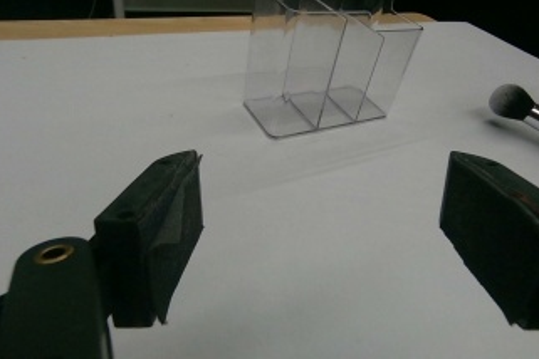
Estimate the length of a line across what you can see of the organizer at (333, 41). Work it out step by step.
Actual size ≈ 13.1 cm
Edges: (249, 57), (406, 63)
Apparent size = sqrt((406 - 249)^2 + (63 - 57)^2) = 157 px
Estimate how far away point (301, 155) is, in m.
0.28
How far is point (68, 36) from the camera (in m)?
0.40
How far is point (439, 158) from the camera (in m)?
0.31
